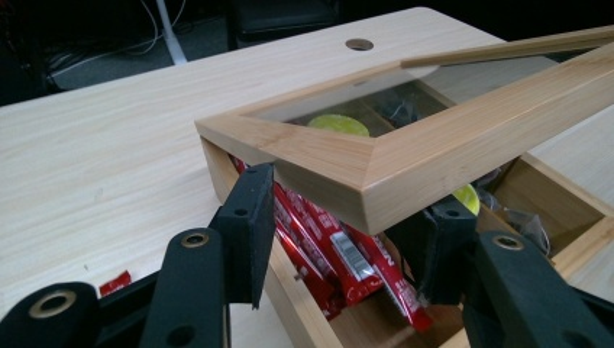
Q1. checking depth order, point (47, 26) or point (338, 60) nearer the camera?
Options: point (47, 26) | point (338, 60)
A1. point (338, 60)

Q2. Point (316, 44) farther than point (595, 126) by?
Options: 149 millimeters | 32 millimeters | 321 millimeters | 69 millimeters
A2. 149 millimeters

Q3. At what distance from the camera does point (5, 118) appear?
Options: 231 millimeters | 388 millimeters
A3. 388 millimeters

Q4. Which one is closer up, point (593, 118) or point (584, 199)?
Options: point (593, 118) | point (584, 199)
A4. point (584, 199)

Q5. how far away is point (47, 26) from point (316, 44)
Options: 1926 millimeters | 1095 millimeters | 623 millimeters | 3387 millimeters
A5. 1926 millimeters

